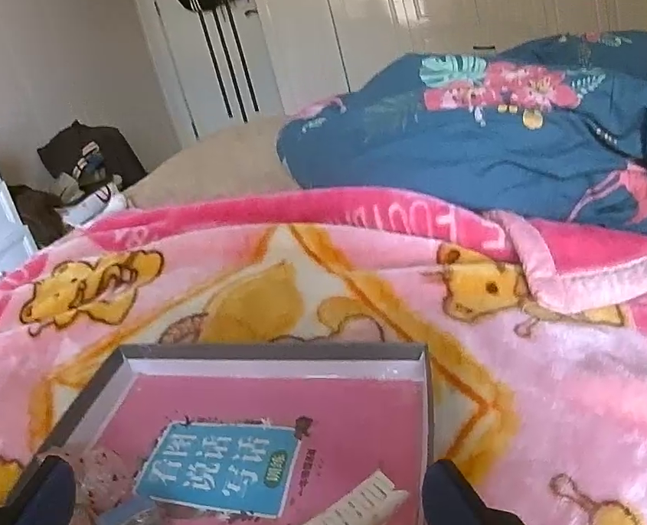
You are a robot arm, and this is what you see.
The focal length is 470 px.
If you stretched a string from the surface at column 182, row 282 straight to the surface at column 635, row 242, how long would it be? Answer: It's about 57.8 centimetres.
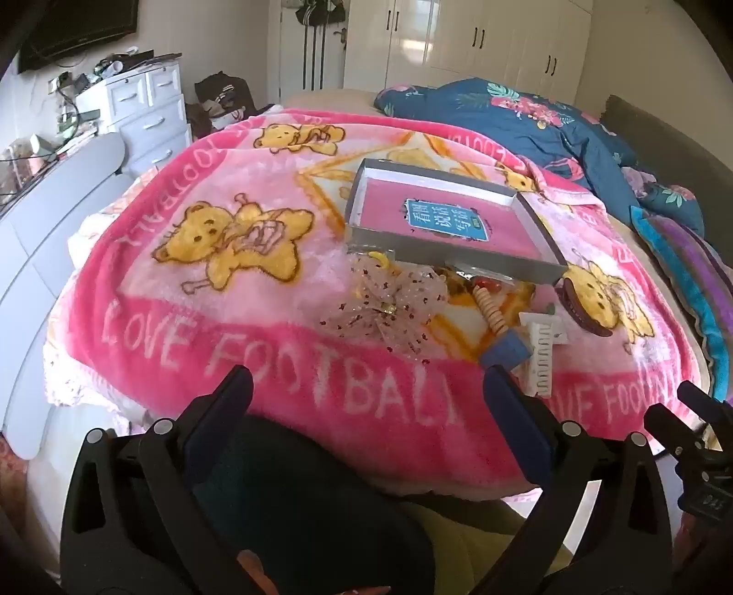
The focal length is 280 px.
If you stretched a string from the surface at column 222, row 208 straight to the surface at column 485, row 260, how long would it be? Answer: It's about 37.4 centimetres.
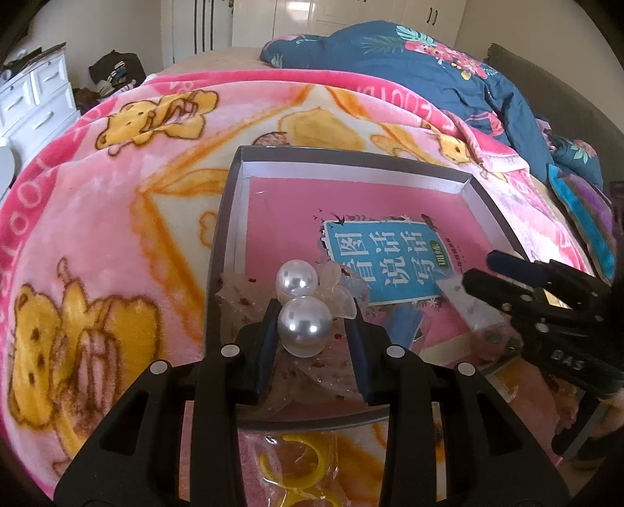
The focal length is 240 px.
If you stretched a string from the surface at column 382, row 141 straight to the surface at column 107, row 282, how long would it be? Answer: It's about 38.8 centimetres.
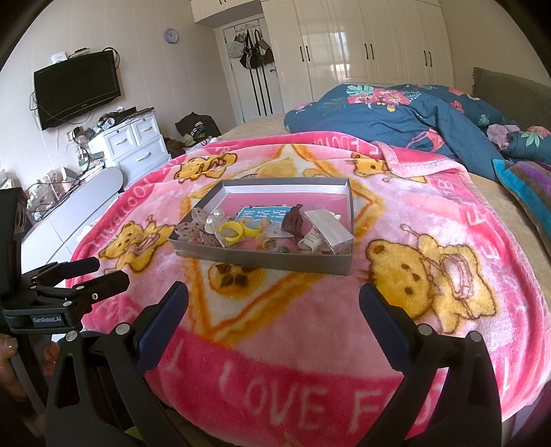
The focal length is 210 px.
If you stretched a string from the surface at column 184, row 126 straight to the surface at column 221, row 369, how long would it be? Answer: It's about 242.1 centimetres.
